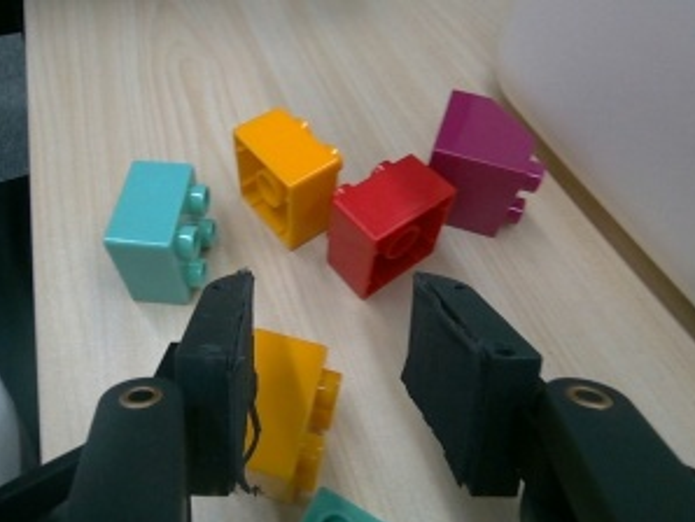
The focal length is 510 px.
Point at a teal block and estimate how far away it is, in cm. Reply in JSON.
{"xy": [159, 234], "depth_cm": 13.7}
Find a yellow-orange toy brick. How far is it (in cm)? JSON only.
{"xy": [290, 166], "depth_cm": 15.1}
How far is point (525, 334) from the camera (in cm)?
15.4
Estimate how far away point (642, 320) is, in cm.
15.6
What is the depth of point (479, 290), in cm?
16.3
